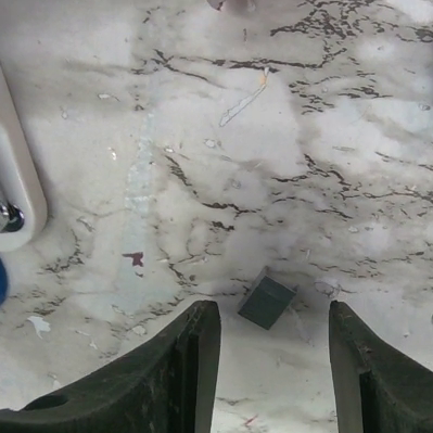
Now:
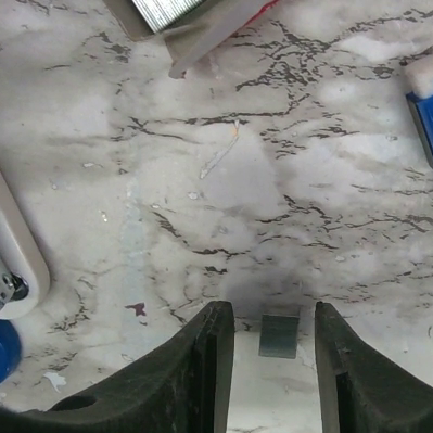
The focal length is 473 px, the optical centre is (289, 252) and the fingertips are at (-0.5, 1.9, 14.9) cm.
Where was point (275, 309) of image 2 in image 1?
[279, 275]
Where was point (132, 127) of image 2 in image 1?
[156, 61]
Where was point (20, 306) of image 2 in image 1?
[12, 239]
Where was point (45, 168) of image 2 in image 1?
[57, 94]
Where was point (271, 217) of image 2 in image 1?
[288, 176]
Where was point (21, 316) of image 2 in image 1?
[11, 250]
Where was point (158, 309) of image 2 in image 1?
[157, 262]
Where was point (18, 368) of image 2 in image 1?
[2, 307]
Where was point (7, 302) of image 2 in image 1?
out of view
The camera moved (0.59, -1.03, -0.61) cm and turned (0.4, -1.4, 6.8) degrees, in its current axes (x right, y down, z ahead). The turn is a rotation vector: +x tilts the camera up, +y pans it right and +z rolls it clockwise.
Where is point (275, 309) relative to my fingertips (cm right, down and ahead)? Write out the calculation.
Same point in image 1: (279, 275)
Lens distortion: small
Without the rotation = (279, 275) rotated by (-0.4, 1.4, -6.8) degrees = (294, 279)
Disparity in y = 279 - 309 = -30 px
Pixels from centre = 279 - 252 = 27 px
Depth = (focal length * move down - pixels from centre * move ahead) / disparity = (473 * (-1.03) - 27 * (-0.61)) / (-30) = (-487.19 - (-16.47)) / (-30) = -470.72 / (-30) = 15.7 cm
Right of the camera = (x - centre x) * depth / focal length = (275 - 289) * 15.7 / 473 = -0.5 cm
Down from the camera = (y - centre y) * depth / focal length = (309 - 252) * 15.7 / 473 = 1.9 cm
From the fingertips = (right, down, depth) - fingertips = (-0.5, 1.9, 15.7) - (-0.5, 1.9, 14.9) = (0.0, 0.0, 0.8) cm
Between the fingers? yes
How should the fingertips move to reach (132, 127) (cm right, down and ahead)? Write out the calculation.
Same point in image 1: (156, 61)
Lens distortion: small
Without the rotation = (156, 61) rotated by (-0.4, 1.4, -6.8) degrees = (147, 82)
Disparity in y = 82 - 127 = -45 px
Pixels from centre = 82 - 252 = -170 px
Depth = (focal length * move down - pixels from centre * move ahead) / disparity = (473 * (-1.03) - (-170) * (-0.61)) / (-45) = (-487.19 - 103.7) / (-45) = -590.89 / (-45) = 13.1 cm
Right of the camera = (x - centre x) * depth / focal length = (132 - 289) * 13.1 / 473 = -4.3 cm
Down from the camera = (y - centre y) * depth / focal length = (127 - 252) * 13.1 / 473 = -3.5 cm
From the fingertips = (right, down, depth) - fingertips = (-4.3, -3.5, 13.1) - (-0.5, 1.9, 14.9) = (-3.8, -5.4, -1.8) cm
Between the fingers? no
